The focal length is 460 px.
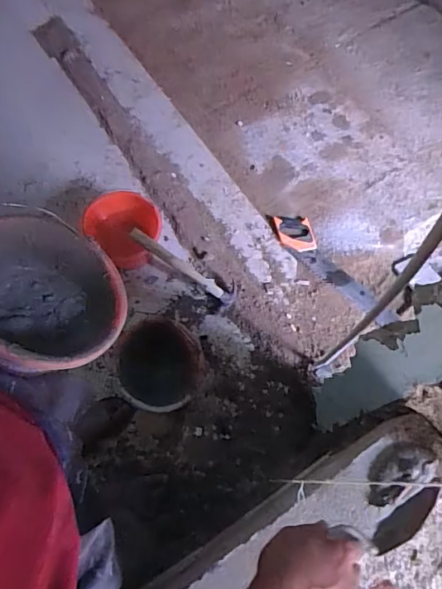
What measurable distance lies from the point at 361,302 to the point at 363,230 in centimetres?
24.9

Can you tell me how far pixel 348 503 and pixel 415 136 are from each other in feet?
4.497

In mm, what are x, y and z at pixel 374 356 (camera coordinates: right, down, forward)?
(219, 89, 656)

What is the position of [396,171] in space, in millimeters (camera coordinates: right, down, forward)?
(591, -413, 1549)

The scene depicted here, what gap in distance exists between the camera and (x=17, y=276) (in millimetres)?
738

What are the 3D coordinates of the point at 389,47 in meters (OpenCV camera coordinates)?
(0.613, -0.899, 1.677)

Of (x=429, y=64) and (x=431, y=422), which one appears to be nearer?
(x=431, y=422)

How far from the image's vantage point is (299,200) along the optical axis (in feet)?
5.016

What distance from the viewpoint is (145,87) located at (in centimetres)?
166.8

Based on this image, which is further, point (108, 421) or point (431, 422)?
point (108, 421)

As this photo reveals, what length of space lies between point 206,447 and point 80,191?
0.912 m

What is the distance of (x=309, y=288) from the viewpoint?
1420mm

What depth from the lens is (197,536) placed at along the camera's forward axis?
112.1 centimetres

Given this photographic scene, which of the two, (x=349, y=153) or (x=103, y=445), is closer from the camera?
(x=103, y=445)

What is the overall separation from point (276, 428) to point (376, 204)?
788 mm

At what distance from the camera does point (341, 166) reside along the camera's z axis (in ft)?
5.135

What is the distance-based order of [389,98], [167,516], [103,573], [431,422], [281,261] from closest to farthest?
1. [103,573]
2. [431,422]
3. [167,516]
4. [281,261]
5. [389,98]

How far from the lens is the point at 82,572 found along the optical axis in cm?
53.9

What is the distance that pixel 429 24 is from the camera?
170.7 centimetres

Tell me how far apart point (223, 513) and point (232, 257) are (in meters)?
0.730

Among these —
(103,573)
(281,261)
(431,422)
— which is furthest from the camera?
(281,261)

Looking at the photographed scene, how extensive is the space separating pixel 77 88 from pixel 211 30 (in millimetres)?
558

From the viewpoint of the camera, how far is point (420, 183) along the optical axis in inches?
60.19
